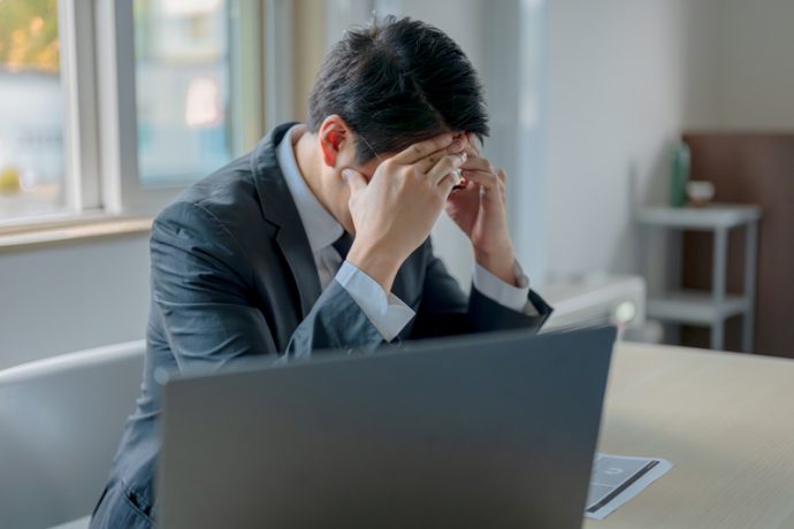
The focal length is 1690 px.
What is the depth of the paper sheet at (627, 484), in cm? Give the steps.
Opposite edges: (593, 468), (670, 468)
Physical span ≈ 8.0 cm
Span in pixels = 670 - 593 = 77 px
Distance = focal length * physical span / span in pixels = 1690 * 8.0 / 77 = 175.6 cm
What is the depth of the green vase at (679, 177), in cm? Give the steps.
Opposite edges: (681, 140), (678, 206)
Physical span ≈ 17.7 cm
Span in pixels = sqrt((681 - 678)^2 + (206 - 140)^2) = 66 px
Distance = focal length * physical span / span in pixels = 1690 * 17.7 / 66 = 453.2 cm
